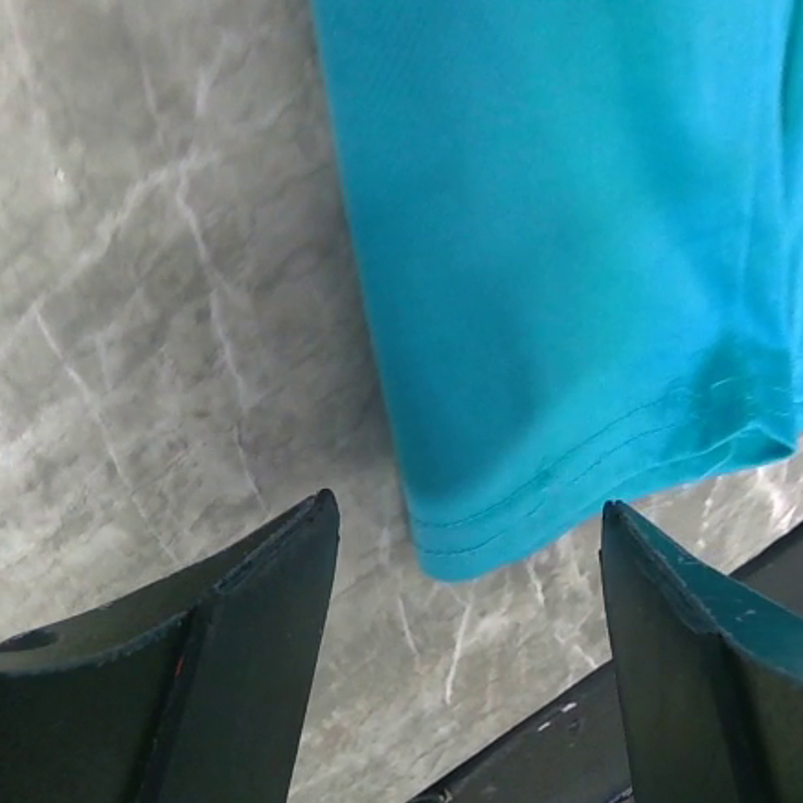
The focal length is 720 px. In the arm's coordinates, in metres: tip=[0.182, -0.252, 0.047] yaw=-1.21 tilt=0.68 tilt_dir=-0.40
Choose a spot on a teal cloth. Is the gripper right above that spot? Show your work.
Teal cloth: pixel (675, 226)
Going straight down, the gripper lands at: (415, 461)
Gap right in the image ~ 0.073 m
Gap up in the image ~ 0.050 m
Image right, in the arm's axes = (cos(yaw), sin(yaw)) = (cos(-1.21), sin(-1.21)) = (0.353, -0.936)
Image up, in the arm's axes = (-sin(yaw), cos(yaw)) = (0.936, 0.353)
Move = gap right * image right + gap up * image up = 0.073 * (0.353, -0.936) + 0.050 * (0.936, 0.353) = (0.073, -0.051) m
Goal = tip + move = (0.182, -0.252) + (0.073, -0.051) = (0.255, -0.303) m
Length of the move = sqrt(0.073**2 + (-0.051)**2) = 0.089 m
Lined up (within 0.02 m)? 0.089 >= 0.02, so no
